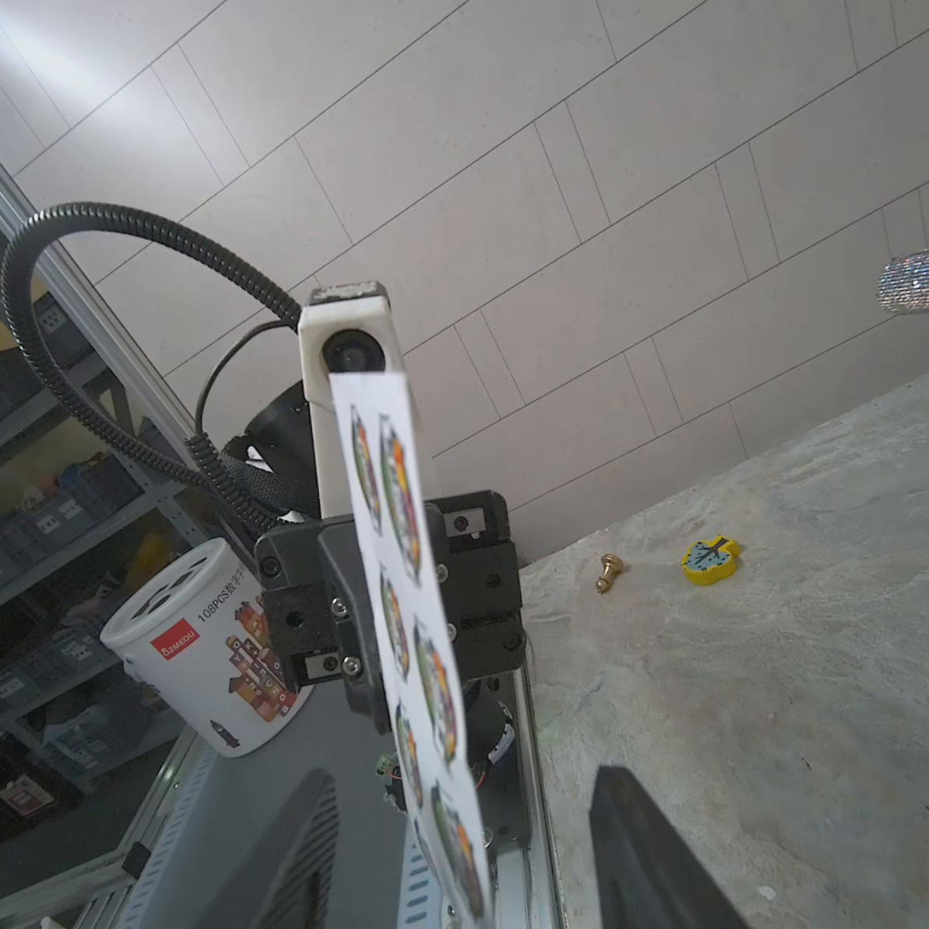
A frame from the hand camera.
the sticker sheet seen at column 410, row 608 left or right of hand: left
up/down move to align with the sticker sheet seen at column 410, row 608 (tool frame) (cm; count down as positive): -2.9
axial distance tip to the sticker sheet seen at column 410, row 608 (cm): 1.2
